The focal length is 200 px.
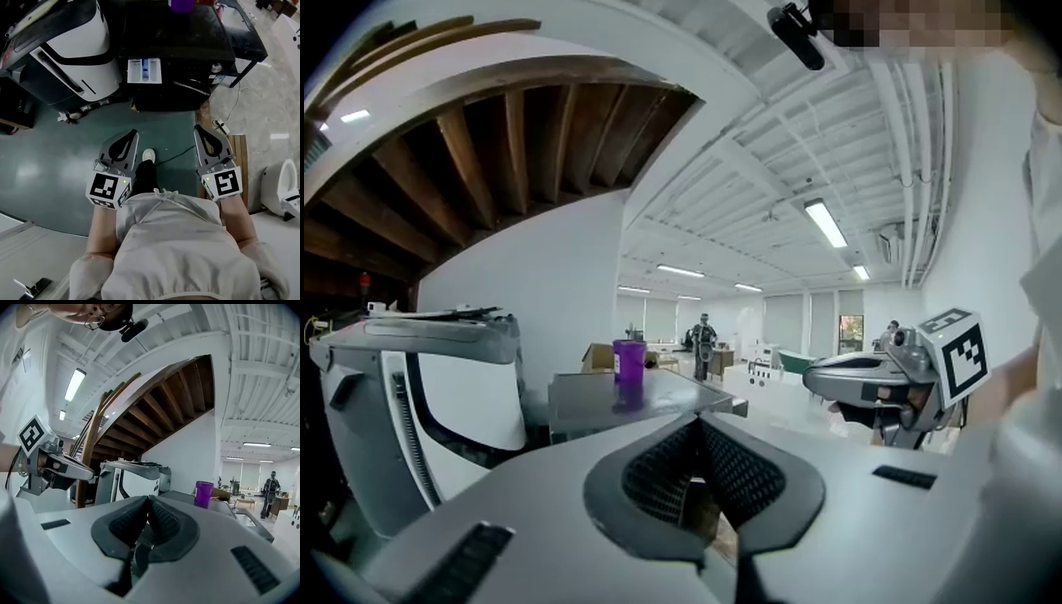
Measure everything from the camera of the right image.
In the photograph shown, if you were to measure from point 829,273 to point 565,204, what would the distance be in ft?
17.909

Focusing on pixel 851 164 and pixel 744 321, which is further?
pixel 744 321

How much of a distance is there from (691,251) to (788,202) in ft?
7.591

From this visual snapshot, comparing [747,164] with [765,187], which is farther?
[765,187]

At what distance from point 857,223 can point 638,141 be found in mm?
3017

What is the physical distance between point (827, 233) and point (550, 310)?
10.135 ft

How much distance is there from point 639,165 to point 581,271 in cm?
117.9

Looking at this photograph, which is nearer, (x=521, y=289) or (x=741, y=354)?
(x=521, y=289)

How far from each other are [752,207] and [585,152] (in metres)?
2.028

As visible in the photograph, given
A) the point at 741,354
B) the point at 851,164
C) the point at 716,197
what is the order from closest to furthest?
the point at 851,164, the point at 716,197, the point at 741,354

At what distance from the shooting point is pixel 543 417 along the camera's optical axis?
4.836 feet

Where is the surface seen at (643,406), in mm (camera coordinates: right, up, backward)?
(-128, -334, -576)

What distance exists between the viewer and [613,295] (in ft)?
6.471

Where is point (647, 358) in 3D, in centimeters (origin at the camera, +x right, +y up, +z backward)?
(-29.2, -46.5, -156.8)

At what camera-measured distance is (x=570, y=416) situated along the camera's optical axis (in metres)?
0.458

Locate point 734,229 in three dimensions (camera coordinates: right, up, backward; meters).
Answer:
(0.821, 1.185, -2.986)

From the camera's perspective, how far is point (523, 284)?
1431mm

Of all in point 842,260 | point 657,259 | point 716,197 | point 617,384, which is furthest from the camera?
point 657,259

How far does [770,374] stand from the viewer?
299.8 cm

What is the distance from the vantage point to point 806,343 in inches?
203.48

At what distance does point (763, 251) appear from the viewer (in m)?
3.703

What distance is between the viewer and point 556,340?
1604mm

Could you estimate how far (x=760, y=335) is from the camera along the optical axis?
6083 millimetres
